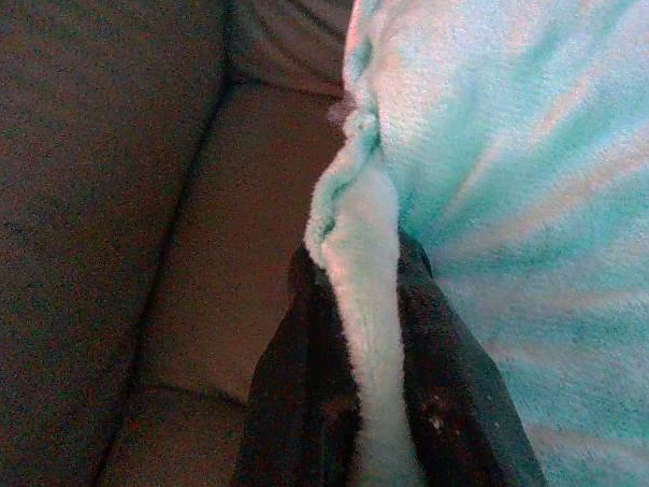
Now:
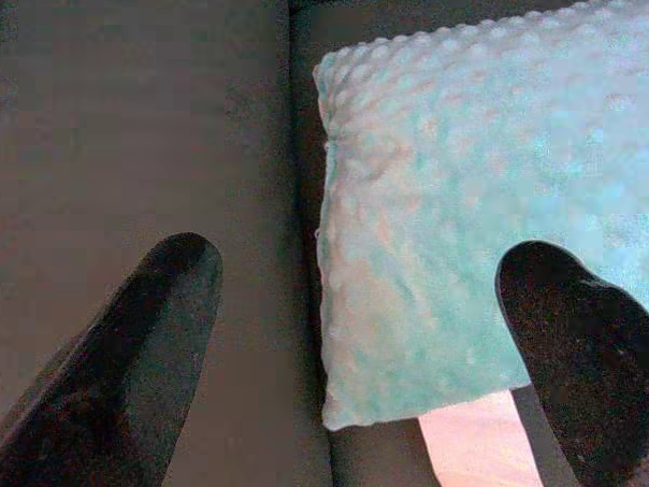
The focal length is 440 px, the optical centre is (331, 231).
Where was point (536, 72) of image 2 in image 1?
hidden
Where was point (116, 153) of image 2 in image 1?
out of view
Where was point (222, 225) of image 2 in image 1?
out of view
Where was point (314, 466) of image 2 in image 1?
out of view
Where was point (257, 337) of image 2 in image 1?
out of view
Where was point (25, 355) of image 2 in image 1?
out of view
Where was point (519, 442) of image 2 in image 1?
out of view
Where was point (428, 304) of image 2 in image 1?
out of view
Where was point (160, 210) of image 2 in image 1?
out of view
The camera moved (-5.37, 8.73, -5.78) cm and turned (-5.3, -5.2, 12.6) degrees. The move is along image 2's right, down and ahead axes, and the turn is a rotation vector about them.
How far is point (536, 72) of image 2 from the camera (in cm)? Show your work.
Same point in image 1: hidden, so can't triangulate
Depth by eye ≈ 24.3 cm
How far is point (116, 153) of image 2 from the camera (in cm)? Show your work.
Same point in image 1: out of view, so can't triangulate
Depth by eye ≈ 22.5 cm
